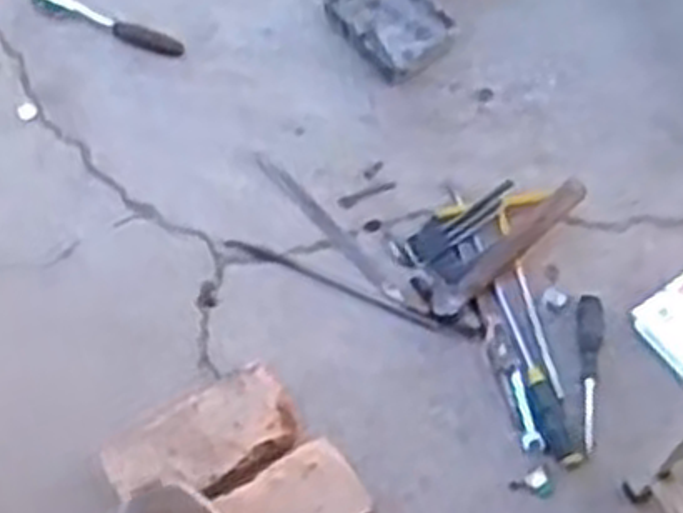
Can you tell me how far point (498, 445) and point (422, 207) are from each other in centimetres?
33.6

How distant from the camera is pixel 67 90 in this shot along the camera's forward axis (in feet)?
5.58

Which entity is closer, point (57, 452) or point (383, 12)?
point (57, 452)

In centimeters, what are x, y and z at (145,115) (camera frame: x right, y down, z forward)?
(-26.4, -18.9, 168.5)

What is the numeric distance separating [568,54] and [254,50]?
1.420ft

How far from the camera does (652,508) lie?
143.4 cm

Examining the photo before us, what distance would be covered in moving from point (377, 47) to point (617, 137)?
34.4cm

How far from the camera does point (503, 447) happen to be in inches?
57.30

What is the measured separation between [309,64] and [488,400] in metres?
0.53

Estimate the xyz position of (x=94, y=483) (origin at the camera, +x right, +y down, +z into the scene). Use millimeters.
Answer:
(-300, 276, 1508)

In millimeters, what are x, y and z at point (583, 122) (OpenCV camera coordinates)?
(326, -180, 1697)

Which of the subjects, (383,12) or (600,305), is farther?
(383,12)

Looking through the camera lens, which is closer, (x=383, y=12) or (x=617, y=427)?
(x=617, y=427)

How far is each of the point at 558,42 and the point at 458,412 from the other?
57.3 cm

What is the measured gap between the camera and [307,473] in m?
1.41

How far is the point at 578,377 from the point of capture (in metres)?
1.50

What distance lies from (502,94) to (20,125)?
654 millimetres

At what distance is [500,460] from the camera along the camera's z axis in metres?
1.45

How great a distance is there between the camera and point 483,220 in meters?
1.60

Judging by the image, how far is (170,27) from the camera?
1.74 meters

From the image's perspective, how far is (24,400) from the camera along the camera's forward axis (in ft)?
5.00
